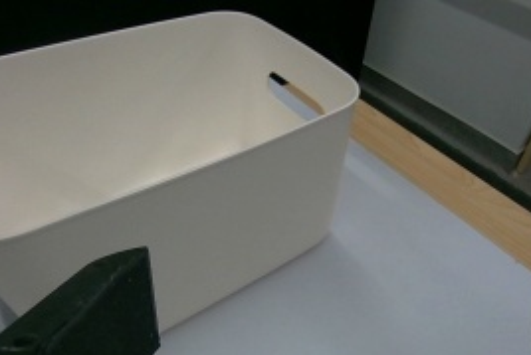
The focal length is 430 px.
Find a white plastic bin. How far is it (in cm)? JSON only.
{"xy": [104, 143], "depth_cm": 37.6}
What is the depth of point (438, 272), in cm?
37.9
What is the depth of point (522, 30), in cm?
121.6
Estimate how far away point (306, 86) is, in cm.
35.1
